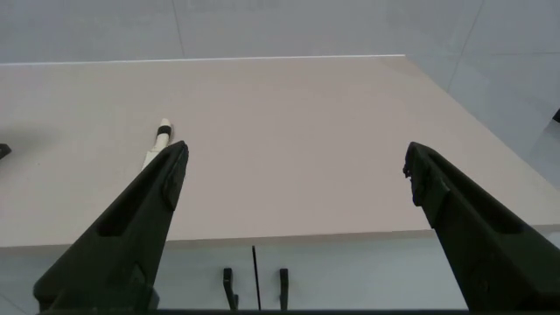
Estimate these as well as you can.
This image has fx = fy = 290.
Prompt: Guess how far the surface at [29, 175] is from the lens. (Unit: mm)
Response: 419 mm

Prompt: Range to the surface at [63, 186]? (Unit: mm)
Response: 400 mm

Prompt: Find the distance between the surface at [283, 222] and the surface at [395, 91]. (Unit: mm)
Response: 405 mm

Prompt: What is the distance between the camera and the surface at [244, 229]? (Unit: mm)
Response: 344 mm

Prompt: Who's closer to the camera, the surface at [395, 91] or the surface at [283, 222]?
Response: the surface at [283, 222]

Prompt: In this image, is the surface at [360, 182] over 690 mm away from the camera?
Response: no

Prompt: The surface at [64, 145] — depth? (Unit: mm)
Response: 470 mm

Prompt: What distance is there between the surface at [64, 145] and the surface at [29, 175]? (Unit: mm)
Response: 70 mm

